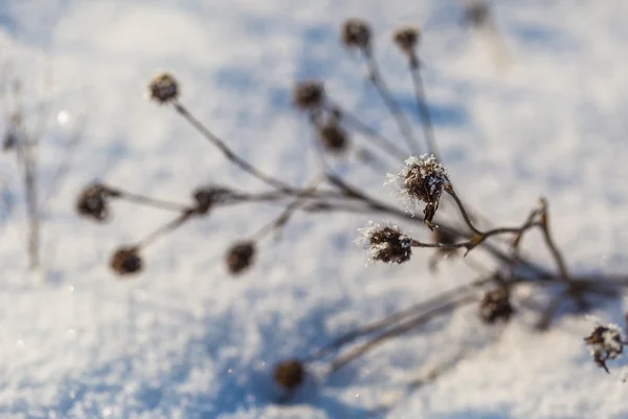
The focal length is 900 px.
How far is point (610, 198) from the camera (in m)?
0.353
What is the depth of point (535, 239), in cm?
34.3
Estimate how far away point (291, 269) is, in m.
0.330
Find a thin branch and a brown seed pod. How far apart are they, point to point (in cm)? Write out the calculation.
Thin branch: at (399, 331), depth ~ 28.8 cm
Brown seed pod: at (421, 184), depth ~ 20.6 cm
Gap in the image plane ~ 4.5 cm
Depth gap = 28.8 - 20.6 = 8.2 cm
Distance = sqrt(gap in the image plane**2 + depth gap**2) = sqrt(4.5**2 + 8.2**2) = 9.4 cm
